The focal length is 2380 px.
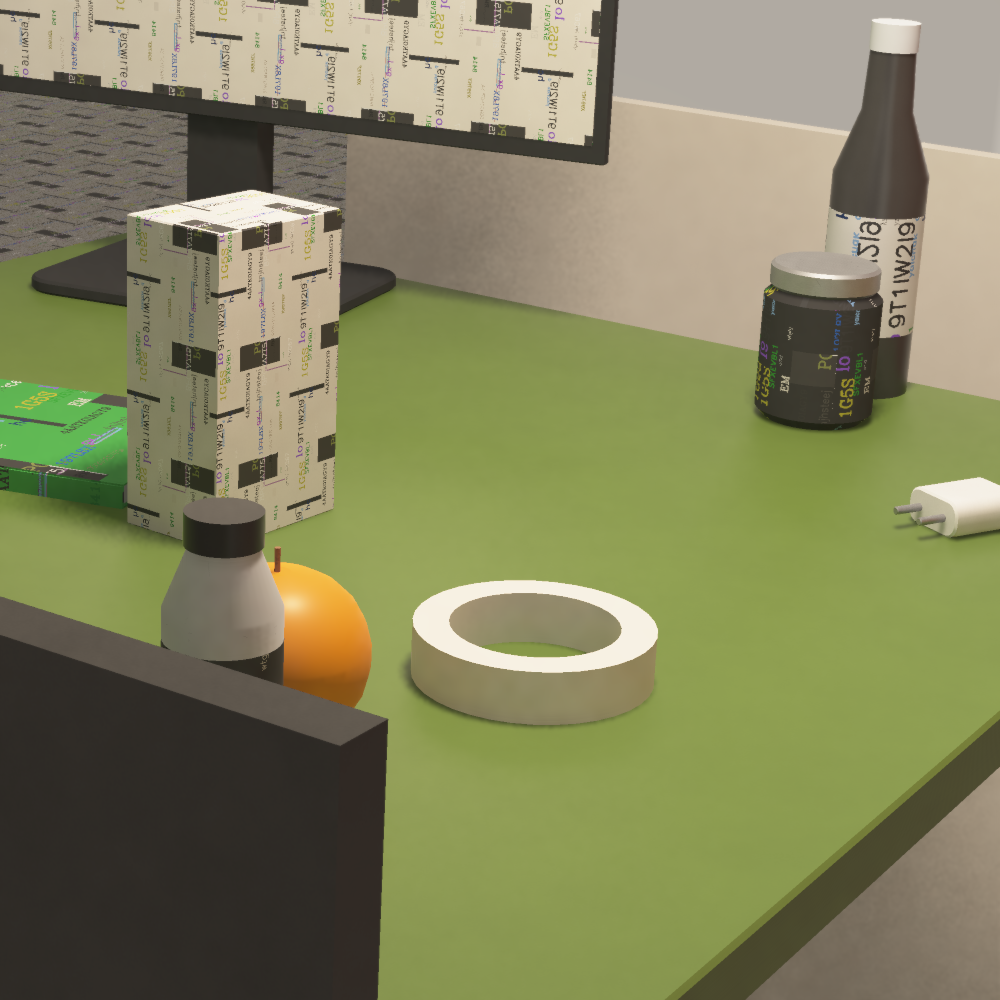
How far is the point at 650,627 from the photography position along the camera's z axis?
1.05 meters

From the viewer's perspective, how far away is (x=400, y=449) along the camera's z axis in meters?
1.35

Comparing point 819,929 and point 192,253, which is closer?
point 819,929

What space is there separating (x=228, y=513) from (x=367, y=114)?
783mm

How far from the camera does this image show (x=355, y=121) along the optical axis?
160.9cm

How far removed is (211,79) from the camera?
1.64m

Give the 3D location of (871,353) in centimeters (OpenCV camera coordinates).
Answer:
(22.2, -8.8, 142.5)

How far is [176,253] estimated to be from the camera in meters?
1.15

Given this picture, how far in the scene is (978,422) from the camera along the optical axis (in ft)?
4.80

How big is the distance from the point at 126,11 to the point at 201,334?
1.882 feet

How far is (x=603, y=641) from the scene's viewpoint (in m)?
1.07

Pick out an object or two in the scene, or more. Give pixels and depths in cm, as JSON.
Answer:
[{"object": "jar", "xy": [819, 340], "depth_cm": 140.7}, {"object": "bottle", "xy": [885, 193], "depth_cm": 145.9}]

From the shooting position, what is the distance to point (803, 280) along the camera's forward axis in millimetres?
1403

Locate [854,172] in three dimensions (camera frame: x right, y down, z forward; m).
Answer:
(0.218, -0.201, 1.464)

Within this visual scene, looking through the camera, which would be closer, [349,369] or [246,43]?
[349,369]

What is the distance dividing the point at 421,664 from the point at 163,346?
0.792ft

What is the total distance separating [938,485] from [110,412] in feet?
1.52

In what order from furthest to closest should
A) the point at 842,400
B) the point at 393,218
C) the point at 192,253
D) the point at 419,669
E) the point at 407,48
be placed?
the point at 393,218
the point at 407,48
the point at 842,400
the point at 192,253
the point at 419,669
